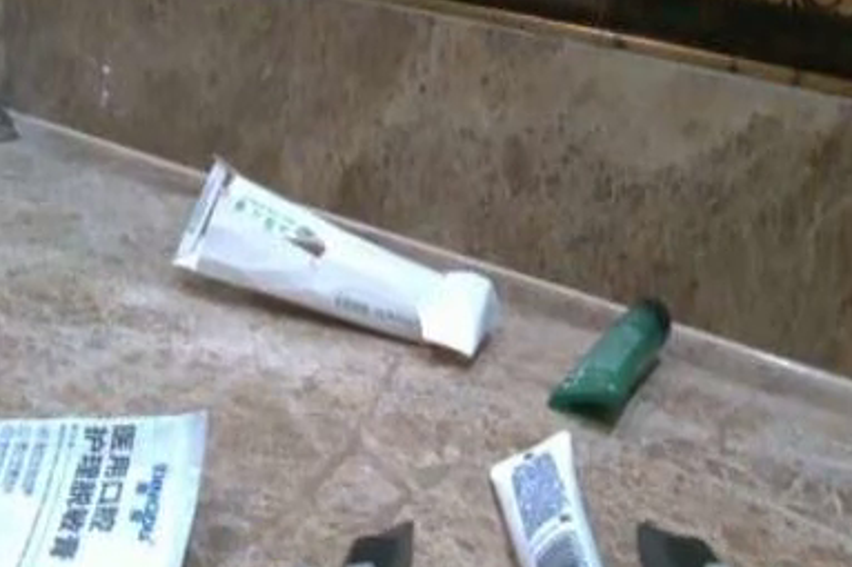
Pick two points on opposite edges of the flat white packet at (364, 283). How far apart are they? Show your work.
Real size ≈ 17.8 cm
Edge pixels: (191, 210), (488, 336)
Apparent size = sqrt((488 - 191)^2 + (336 - 210)^2) = 323 px
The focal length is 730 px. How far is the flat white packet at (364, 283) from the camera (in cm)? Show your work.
Distance = focal length * real size / apparent size = 730 * 17.8 / 323 = 40.2 cm
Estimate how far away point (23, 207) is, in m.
0.468
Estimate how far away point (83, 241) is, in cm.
43.5
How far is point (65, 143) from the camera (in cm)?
60.1
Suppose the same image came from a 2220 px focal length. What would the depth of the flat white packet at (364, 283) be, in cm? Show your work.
Distance = focal length * real size / apparent size = 2220 * 17.8 / 323 = 122.3 cm
